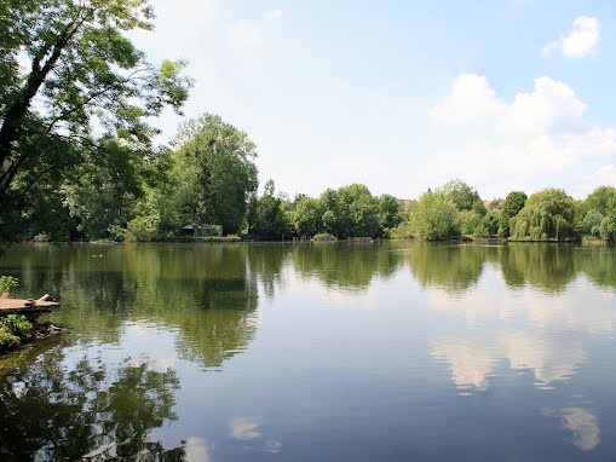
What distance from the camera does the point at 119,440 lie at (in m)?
8.73

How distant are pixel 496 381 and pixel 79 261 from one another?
3585 cm

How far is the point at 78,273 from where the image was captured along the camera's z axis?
32897 millimetres

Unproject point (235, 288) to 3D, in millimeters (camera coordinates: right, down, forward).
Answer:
(-2877, 2385, 26400)

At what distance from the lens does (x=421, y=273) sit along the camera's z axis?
33.7 metres

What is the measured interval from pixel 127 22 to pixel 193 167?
5161cm

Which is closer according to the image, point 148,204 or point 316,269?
point 316,269

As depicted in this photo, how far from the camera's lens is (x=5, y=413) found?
1000 cm

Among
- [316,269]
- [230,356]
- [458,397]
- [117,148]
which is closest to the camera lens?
[458,397]

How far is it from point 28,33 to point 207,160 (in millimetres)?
54743

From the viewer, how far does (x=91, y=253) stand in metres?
53.5

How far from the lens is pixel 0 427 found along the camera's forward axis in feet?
30.7

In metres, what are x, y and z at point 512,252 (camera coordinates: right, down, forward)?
(20.06, 2.09, 58.26)

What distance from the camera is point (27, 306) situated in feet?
53.6

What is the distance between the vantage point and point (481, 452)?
778 cm

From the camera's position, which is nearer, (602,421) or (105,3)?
(602,421)

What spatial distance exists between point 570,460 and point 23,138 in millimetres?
20244

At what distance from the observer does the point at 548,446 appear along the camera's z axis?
25.7ft

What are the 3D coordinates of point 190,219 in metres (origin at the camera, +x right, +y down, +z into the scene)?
(-14.15, -1.42, 80.25)

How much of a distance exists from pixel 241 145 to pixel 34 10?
2327 inches

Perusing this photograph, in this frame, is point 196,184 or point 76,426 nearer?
point 76,426

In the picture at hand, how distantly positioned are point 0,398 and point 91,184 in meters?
16.9

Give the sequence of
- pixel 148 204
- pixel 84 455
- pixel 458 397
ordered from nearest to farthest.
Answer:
1. pixel 84 455
2. pixel 458 397
3. pixel 148 204
